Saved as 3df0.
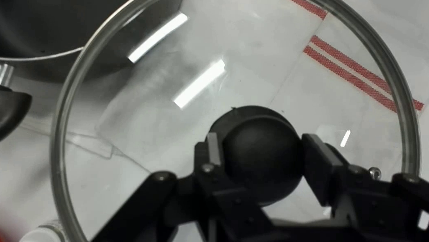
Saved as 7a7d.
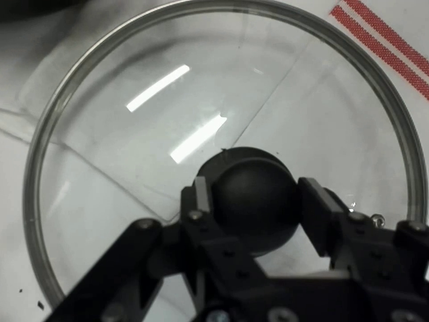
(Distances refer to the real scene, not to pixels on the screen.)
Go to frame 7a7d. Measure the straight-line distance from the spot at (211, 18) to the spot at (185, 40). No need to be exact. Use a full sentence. A string stretched from the spot at (211, 18) to the spot at (185, 40) would measure 27 mm.
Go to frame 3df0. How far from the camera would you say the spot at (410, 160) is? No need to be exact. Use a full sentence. The distance from the camera to the spot at (410, 160) is 207 mm.
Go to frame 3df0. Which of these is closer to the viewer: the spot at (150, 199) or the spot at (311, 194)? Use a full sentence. Looking at the spot at (150, 199) and the spot at (311, 194), the camera sits closer to the spot at (150, 199).
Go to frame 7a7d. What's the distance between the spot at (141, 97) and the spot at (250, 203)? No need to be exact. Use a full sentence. The estimated distance from the spot at (250, 203) to the spot at (141, 97) is 130 mm.
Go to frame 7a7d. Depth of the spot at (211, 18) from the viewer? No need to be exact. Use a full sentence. The distance from the camera to the spot at (211, 18) comes out to 253 mm.
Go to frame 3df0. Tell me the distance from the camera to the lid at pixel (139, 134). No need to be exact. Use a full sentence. The lid at pixel (139, 134) lies at roughly 324 mm from the camera.
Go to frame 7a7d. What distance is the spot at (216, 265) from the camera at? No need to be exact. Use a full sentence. The camera depth at the spot at (216, 265) is 93 mm.
